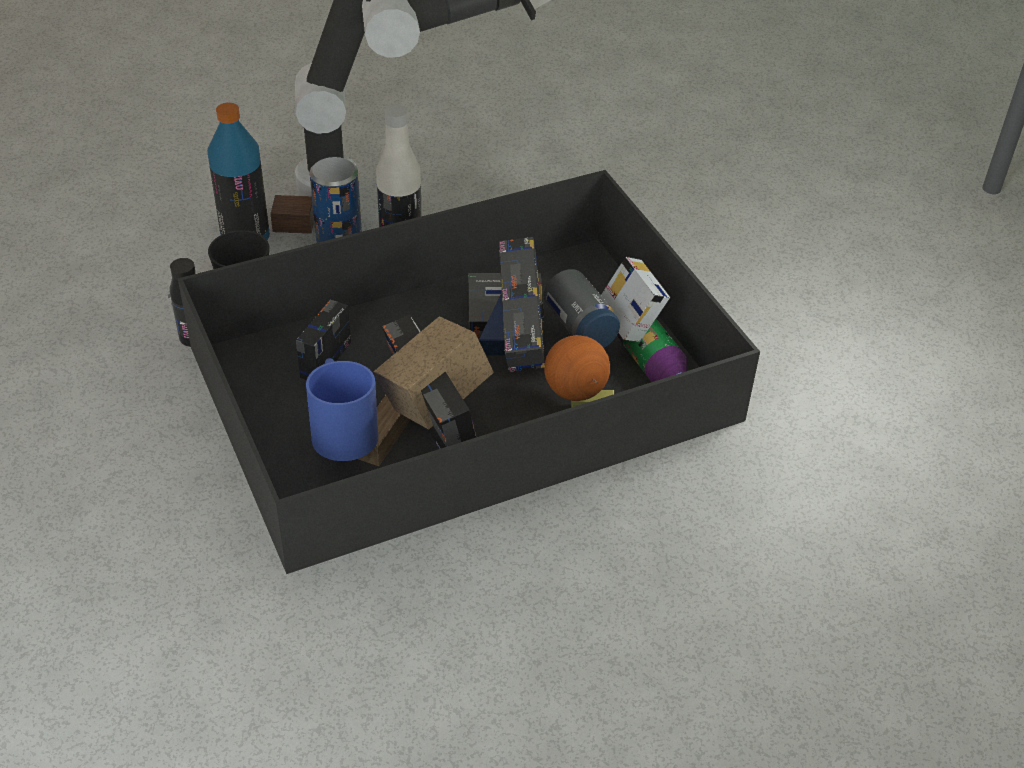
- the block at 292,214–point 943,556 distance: 3.2 ft
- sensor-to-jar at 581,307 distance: 5.5 ft
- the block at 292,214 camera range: 6.3 ft
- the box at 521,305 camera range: 5.4 ft
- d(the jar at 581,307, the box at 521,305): 0.3 ft
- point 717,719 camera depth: 4.5 ft
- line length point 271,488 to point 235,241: 1.6 ft
